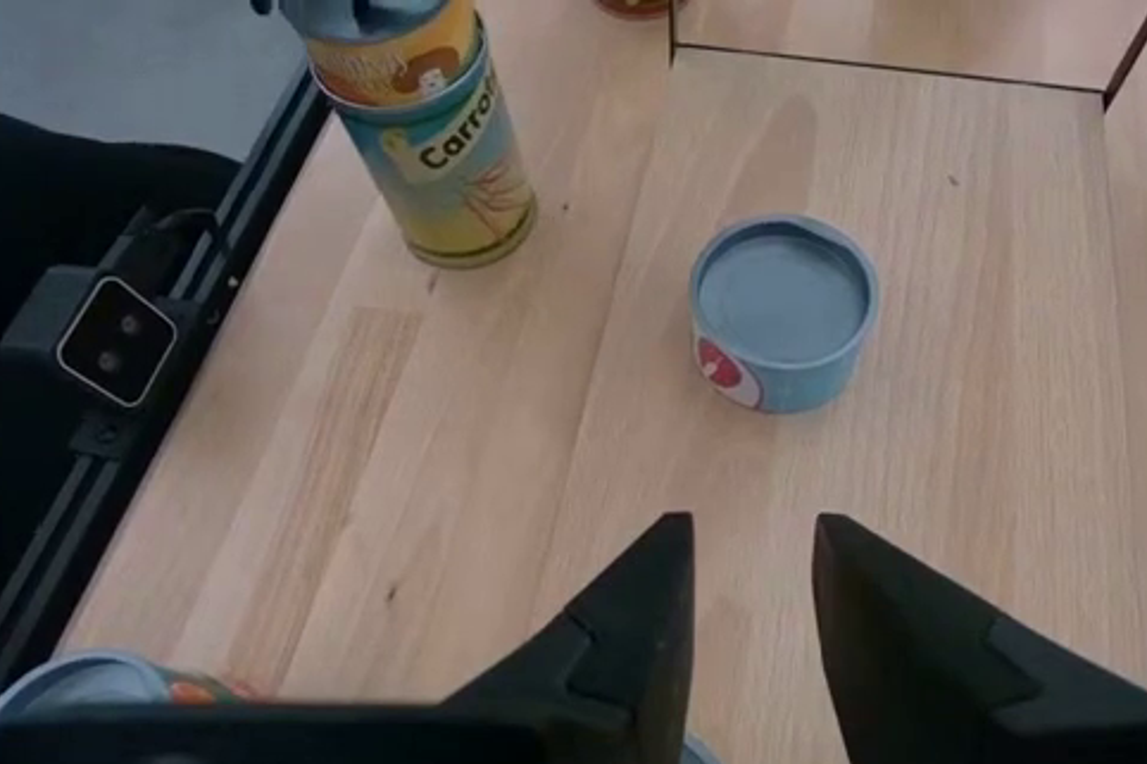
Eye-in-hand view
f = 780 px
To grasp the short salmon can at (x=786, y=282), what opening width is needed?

2.4 inches

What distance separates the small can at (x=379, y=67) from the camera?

10.7 inches

